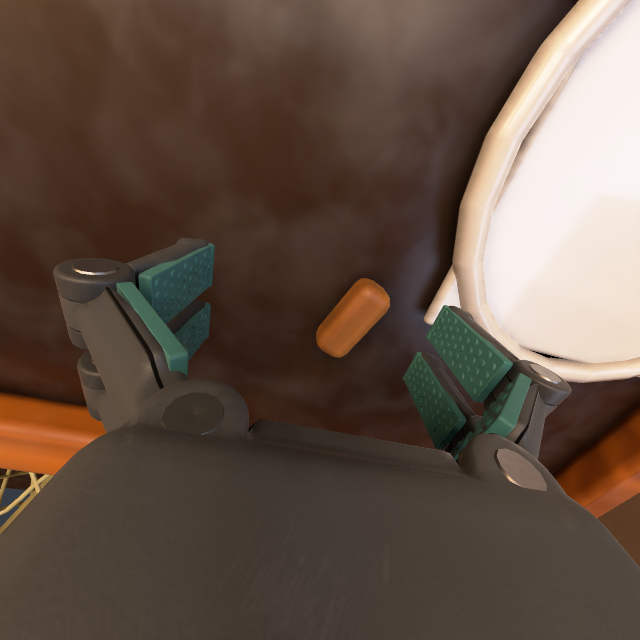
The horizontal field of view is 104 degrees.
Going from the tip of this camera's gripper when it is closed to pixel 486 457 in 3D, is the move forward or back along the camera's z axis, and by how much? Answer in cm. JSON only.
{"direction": "back", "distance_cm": 8.4}

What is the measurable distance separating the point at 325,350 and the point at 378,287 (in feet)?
0.169

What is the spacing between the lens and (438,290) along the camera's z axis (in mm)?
155

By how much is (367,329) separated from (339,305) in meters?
0.023

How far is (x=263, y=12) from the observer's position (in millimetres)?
104

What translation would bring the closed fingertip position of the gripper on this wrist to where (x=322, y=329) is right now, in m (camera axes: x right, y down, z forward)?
(0.000, 0.006, 0.031)

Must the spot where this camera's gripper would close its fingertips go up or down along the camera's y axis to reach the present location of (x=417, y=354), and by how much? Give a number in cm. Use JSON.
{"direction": "down", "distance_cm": 1.9}

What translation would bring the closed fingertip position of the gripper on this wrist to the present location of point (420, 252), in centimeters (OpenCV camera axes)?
(6.1, -4.2, 2.3)

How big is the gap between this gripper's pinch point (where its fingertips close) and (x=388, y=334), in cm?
7.2

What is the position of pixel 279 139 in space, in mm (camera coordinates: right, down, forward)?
(-20, -91, 125)

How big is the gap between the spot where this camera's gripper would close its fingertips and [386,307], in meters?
0.042

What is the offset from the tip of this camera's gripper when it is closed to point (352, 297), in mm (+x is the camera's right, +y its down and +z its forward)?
(18, -14, 17)

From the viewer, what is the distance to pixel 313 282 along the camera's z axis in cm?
16.2

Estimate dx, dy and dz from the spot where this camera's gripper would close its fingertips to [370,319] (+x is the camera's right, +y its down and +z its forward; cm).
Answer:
(2.9, -0.1, 1.9)

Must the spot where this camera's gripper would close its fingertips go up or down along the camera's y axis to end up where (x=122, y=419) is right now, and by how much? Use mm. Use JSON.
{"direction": "down", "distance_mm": 17}

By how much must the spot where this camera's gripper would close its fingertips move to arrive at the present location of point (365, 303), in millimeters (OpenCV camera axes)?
(25, -10, 14)

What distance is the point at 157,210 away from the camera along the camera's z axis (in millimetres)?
141

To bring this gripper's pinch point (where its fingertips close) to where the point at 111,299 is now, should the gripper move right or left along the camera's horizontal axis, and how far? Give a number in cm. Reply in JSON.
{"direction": "left", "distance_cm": 5.0}

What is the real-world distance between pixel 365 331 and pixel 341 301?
2.4cm

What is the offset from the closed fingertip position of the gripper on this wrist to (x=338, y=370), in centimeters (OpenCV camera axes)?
(1.4, 4.0, 6.8)
